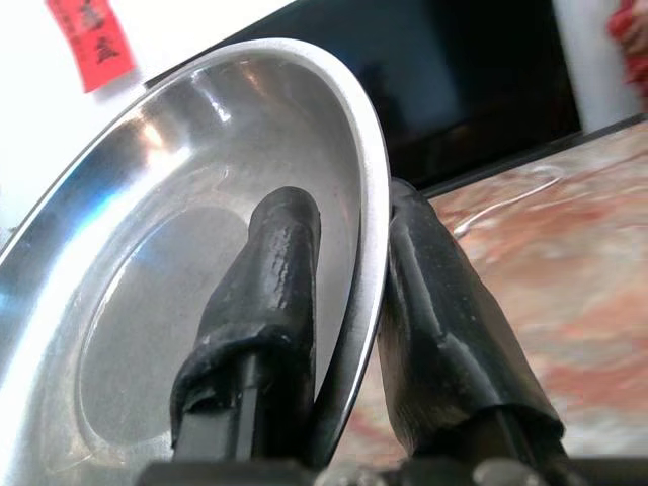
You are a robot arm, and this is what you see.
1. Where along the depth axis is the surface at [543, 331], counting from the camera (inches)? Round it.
I'd estimate 14 in.
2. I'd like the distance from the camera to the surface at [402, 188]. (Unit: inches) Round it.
Looks like 3 in.
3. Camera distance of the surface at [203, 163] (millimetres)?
Estimated at 183 mm.
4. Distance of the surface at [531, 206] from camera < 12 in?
No
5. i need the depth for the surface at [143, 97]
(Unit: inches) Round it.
Maybe 7 in.
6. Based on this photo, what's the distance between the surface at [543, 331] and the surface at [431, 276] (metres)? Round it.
Somewhere around 0.34 m.
